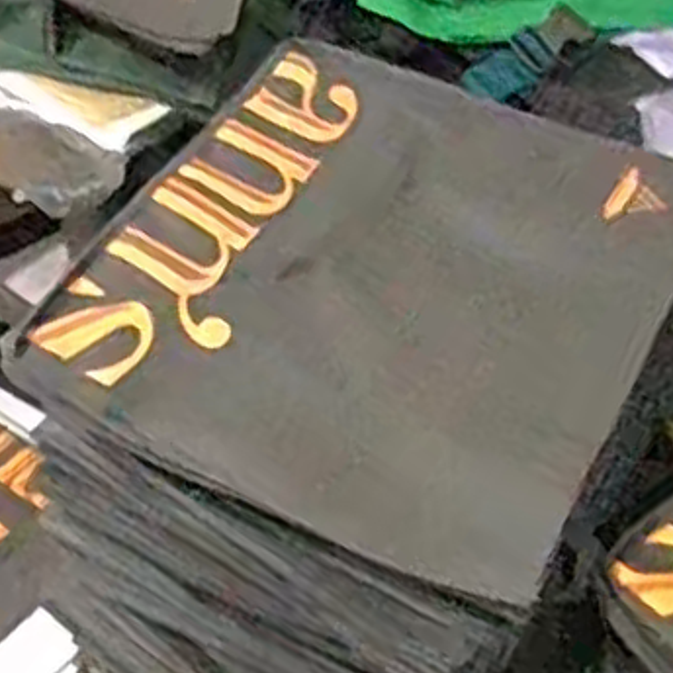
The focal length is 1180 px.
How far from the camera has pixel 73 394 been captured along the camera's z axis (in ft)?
1.810

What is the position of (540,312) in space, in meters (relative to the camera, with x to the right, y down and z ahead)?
(0.102, -0.012, 0.589)

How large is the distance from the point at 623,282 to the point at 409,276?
0.107 m

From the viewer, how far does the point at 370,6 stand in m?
0.905

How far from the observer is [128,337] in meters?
0.575

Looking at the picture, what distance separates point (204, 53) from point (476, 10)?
0.746ft

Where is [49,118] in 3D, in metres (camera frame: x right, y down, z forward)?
(-0.239, -0.182, 0.973)

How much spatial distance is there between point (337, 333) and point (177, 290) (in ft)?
0.274

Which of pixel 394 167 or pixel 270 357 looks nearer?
pixel 270 357

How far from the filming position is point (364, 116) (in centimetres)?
68.3

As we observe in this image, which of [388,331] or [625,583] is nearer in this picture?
[625,583]

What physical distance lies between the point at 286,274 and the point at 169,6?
44.5cm

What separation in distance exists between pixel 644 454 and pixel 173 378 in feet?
0.751

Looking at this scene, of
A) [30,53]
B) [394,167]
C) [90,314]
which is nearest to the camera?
[90,314]

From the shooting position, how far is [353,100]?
69.6 cm

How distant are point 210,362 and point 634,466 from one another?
0.209 metres

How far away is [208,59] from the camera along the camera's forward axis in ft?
3.164

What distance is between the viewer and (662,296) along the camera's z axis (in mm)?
586

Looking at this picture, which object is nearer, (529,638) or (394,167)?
(529,638)

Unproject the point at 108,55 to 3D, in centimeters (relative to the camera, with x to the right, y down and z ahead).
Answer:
(-18.9, -23.3, 96.7)

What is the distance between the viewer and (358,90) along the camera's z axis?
0.701 m

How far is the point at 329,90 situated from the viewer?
2.306ft

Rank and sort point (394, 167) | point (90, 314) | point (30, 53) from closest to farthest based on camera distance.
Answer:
1. point (90, 314)
2. point (394, 167)
3. point (30, 53)
